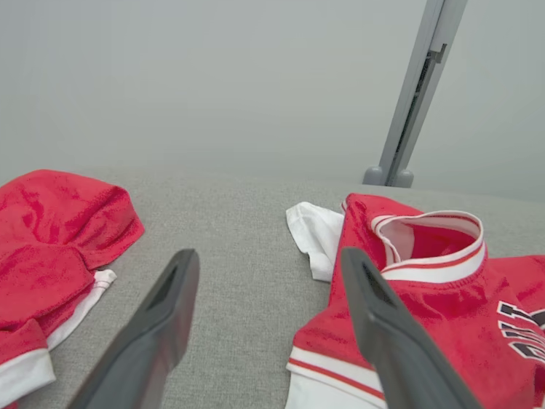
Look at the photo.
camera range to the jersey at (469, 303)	23.3 centimetres
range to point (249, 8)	65.6 centimetres
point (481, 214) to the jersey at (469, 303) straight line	24.3 centimetres
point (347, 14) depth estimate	65.5 centimetres
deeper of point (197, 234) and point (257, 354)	point (197, 234)
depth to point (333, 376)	20.8 centimetres
